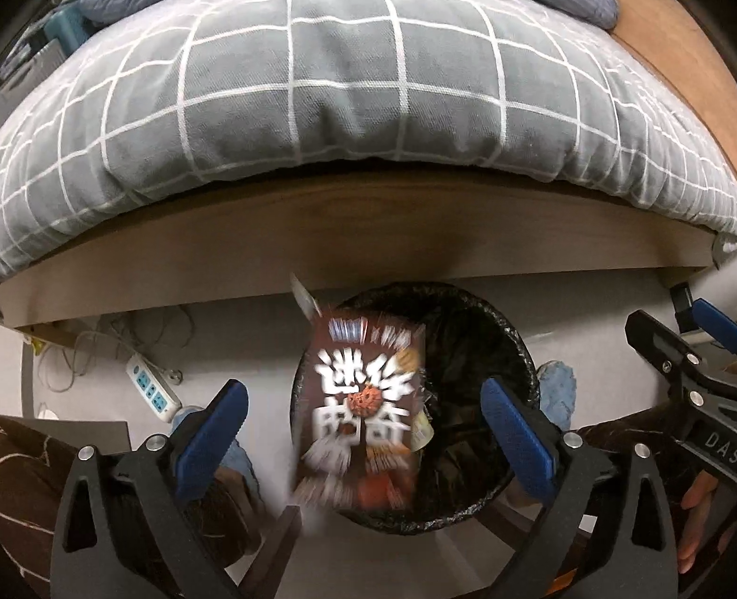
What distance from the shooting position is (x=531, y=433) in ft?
0.235

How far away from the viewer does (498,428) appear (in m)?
0.095

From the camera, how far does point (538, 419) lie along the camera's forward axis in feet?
0.258

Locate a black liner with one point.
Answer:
(483, 352)

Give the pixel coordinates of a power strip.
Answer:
[151,387]

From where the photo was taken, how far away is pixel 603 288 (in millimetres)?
337

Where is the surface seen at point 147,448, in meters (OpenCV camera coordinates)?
(-0.062, 0.042, 0.055)

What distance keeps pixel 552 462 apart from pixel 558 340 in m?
0.319

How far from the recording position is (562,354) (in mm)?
303

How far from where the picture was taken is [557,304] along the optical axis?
324mm

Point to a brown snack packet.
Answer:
[365,408]

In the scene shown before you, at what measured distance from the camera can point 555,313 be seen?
320 mm

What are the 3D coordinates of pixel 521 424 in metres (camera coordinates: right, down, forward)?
(0.050, 0.040, 0.078)

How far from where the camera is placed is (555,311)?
0.321m
